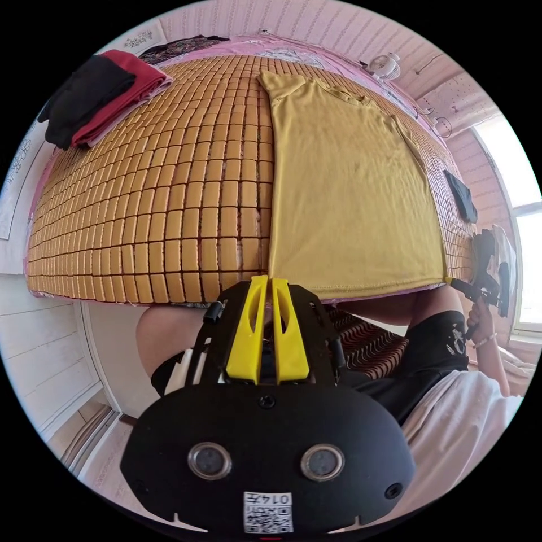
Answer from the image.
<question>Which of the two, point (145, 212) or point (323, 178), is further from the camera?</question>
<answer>Of point (145, 212) and point (323, 178), the one farther from the camera is point (323, 178).</answer>
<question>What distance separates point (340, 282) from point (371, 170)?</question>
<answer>Measured point to point, point (340, 282) and point (371, 170) are 22.4 cm apart.</answer>
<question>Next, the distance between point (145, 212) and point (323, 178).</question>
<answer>The distance of point (145, 212) from point (323, 178) is about 25.0 cm.</answer>
